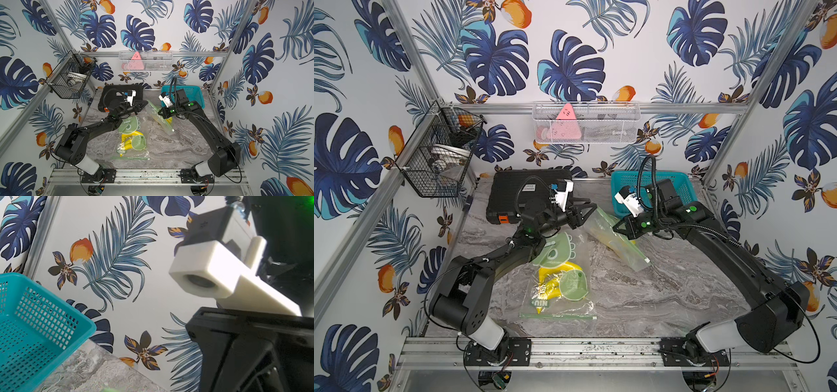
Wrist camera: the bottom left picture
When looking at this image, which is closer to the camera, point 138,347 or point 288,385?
point 288,385

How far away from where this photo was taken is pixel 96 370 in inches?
23.14

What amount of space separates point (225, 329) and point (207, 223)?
0.09 metres

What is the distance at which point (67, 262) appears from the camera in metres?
0.73

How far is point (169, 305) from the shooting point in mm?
720

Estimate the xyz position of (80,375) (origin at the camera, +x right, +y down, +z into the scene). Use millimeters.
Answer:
(-183, 182, 534)

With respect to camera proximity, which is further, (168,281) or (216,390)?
(168,281)

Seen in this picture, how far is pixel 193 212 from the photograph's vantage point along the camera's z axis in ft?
2.19

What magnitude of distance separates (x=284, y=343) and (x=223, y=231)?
0.10 metres

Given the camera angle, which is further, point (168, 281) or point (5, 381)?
point (168, 281)

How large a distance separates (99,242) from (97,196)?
0.415 ft

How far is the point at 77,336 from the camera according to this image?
546mm

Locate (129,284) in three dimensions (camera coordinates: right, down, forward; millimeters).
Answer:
(-91, -26, 724)

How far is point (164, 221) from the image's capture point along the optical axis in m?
0.68

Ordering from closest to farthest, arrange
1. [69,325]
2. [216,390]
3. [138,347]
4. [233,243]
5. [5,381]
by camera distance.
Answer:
[233,243] < [216,390] < [5,381] < [69,325] < [138,347]

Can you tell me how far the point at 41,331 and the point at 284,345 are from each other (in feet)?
1.71

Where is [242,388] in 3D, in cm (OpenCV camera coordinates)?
(5.6, 6.2, 18.9)

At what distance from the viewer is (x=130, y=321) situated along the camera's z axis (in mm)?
745

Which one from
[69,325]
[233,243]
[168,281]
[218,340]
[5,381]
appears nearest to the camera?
[233,243]

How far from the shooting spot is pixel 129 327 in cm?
74.8

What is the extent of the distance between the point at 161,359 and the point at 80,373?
11.27 inches

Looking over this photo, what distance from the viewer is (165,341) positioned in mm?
741

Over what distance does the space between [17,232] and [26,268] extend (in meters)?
0.13
